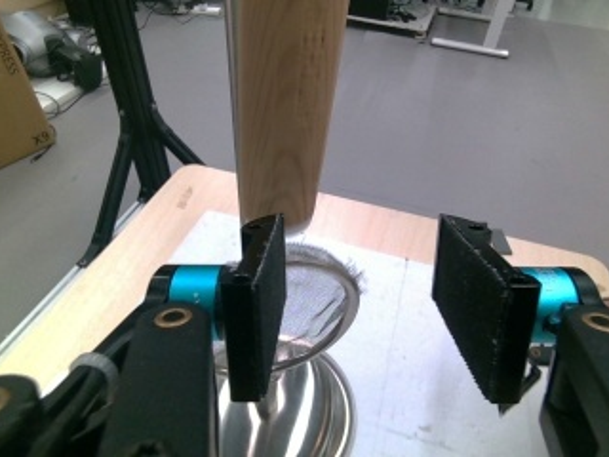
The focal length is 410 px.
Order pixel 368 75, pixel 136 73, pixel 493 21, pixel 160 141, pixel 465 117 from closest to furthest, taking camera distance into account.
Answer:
pixel 136 73
pixel 160 141
pixel 465 117
pixel 368 75
pixel 493 21

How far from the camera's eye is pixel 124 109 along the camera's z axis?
1.231m

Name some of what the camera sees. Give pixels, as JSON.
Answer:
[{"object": "strainer", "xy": [314, 303]}]

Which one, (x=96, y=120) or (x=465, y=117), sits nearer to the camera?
(x=96, y=120)

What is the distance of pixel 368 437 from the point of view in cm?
33.8

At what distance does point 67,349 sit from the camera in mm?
403

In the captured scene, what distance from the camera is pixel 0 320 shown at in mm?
1111

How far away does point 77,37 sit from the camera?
2231 millimetres

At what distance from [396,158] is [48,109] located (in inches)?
60.47

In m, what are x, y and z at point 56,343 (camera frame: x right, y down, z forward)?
(-0.241, 0.112, 0.407)

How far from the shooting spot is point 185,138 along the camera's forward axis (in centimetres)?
175.8

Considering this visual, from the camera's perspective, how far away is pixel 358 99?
207.9 cm

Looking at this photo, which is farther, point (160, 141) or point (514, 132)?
point (514, 132)

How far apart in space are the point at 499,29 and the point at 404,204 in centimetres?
184.2

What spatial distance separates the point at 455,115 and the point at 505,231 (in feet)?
2.732

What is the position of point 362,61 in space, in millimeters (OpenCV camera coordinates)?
(351, -1001, 2456)

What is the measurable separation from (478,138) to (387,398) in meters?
1.762

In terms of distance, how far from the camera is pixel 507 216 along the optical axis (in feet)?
4.822
